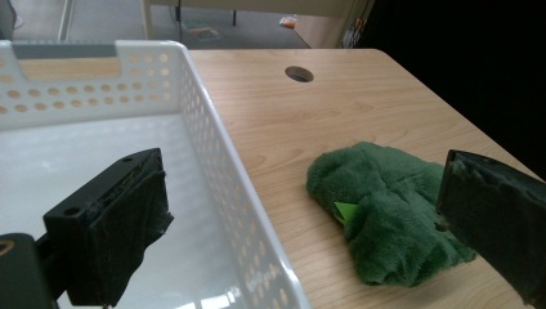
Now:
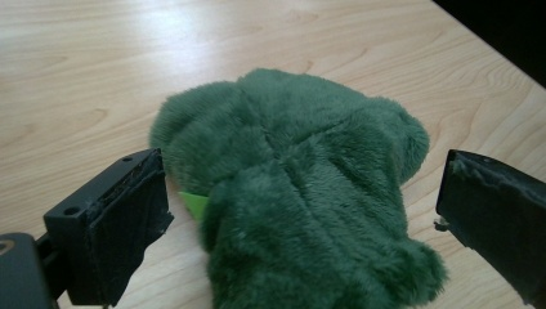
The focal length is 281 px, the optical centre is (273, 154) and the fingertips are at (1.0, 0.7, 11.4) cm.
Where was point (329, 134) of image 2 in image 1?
[414, 178]
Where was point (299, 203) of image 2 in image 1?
[409, 207]
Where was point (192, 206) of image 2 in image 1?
[343, 209]
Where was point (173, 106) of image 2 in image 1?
[328, 157]
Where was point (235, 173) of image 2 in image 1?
[370, 192]
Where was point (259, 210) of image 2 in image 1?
[389, 209]
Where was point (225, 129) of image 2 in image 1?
[361, 171]
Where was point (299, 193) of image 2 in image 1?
[407, 203]
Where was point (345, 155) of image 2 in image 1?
[423, 189]
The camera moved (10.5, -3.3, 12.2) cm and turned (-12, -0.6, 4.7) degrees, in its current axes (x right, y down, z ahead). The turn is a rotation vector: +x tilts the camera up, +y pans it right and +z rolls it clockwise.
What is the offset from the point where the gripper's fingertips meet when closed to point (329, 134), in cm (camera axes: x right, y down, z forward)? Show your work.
Match in image 1: (414, 178)
Lens distortion: small
With the camera's turn undone = (414, 178) rotated by (12, 0.6, -4.7) degrees = (418, 107)
Parallax in x = 418 - 329 = 89 px
Pixels from centre = 418 - 273 = 145 px
Depth = (focal length · move right - pixels from centre · move ahead) / parallax = (281 · 10.5 - 145 · 12.2) / 89 = (2950.5 - 1769) / 89 = 1181.5 / 89 = 13.3 cm
Right of the camera = (x - centre x) · depth / focal length = (329 - 273) · 13.3 / 281 = 2.7 cm
Down from the camera = (y - centre y) · depth / focal length = (134 - 154) · 13.3 / 281 = -0.9 cm
Offset = (right, down, depth) - fingertips = (2.7, -0.9, 13.3) - (1.0, 0.7, 11.4) = (1.7, -1.6, 1.9) cm
Between the fingers? no
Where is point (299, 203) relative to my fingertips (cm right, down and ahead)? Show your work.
Match in image 1: (409, 207)
Lens distortion: small
With the camera's turn undone = (409, 207) rotated by (12, 0.6, -4.7) degrees = (412, 136)
Parallax in x = 412 - 299 = 113 px
Pixels from centre = 412 - 273 = 139 px
Depth = (focal length · move right - pixels from centre · move ahead) / parallax = (281 · 10.5 - 139 · 12.2) / 113 = (2950.5 - 1695.8) / 113 = 1254.7 / 113 = 11.1 cm
Right of the camera = (x - centre x) · depth / focal length = (299 - 273) · 11.1 / 281 = 1.0 cm
Down from the camera = (y - centre y) · depth / focal length = (203 - 154) · 11.1 / 281 = 1.9 cm
Offset = (right, down, depth) - fingertips = (1.0, 1.9, 11.1) - (1.0, 0.7, 11.4) = (0.0, 1.2, -0.3) cm
Between the fingers? maybe
